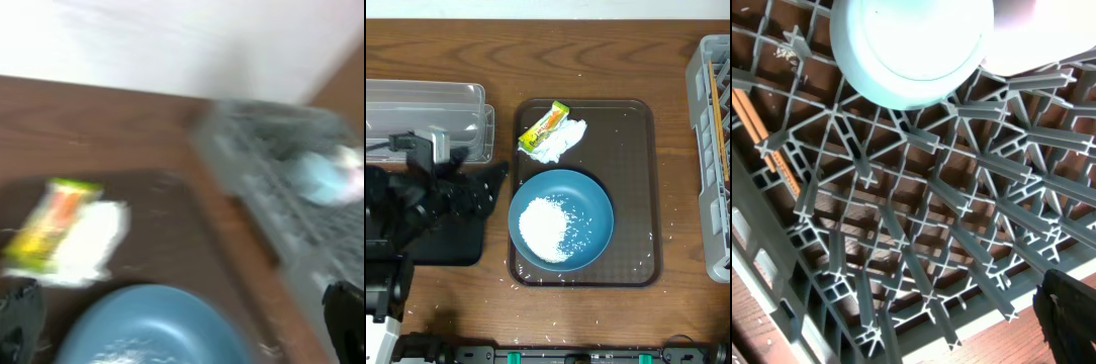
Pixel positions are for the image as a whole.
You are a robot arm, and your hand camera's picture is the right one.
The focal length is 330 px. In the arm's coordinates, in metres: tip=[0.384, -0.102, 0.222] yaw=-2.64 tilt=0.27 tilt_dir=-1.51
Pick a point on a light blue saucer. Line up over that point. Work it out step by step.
Light blue saucer: pixel (910, 45)
Where the gripper would land: (844, 175)
Gap right in the image ≈ 0.040 m
Gap up in the image ≈ 0.099 m
Image right, in the arm's axes = (cos(yaw), sin(yaw)) = (cos(-2.64), sin(-2.64)) = (-0.877, -0.481)
Image up, in the arm's axes = (-sin(yaw), cos(yaw)) = (0.481, -0.877)
Move = gap right · image right + gap up · image up = 0.040 · (-0.877, -0.481) + 0.099 · (0.481, -0.877) = (0.013, -0.106) m
Goal = tip + move = (0.384, -0.102) + (0.013, -0.106) = (0.397, -0.208) m
Distance to move = √(0.013² + (-0.106)²) = 0.107 m
Lined up already (within 0.02 m)? 0.107 ≥ 0.02, so no
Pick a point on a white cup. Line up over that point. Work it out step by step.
White cup: pixel (1056, 20)
Where the gripper would land: (844, 175)
Gap right in the image ≈ 0.130 m
Gap up in the image ≈ 0.114 m
Image right, in the arm's axes = (cos(yaw), sin(yaw)) = (cos(-2.64), sin(-2.64)) = (-0.877, -0.481)
Image up, in the arm's axes = (-sin(yaw), cos(yaw)) = (0.481, -0.877)
Move = gap right · image right + gap up · image up = 0.130 · (-0.877, -0.481) + 0.114 · (0.481, -0.877) = (-0.059, -0.163) m
Goal = tip + move = (0.384, -0.102) + (-0.059, -0.163) = (0.325, -0.265) m
Distance to move = √((-0.059)² + (-0.163)²) = 0.173 m
Lined up already (within 0.02 m)? 0.173 ≥ 0.02, so no
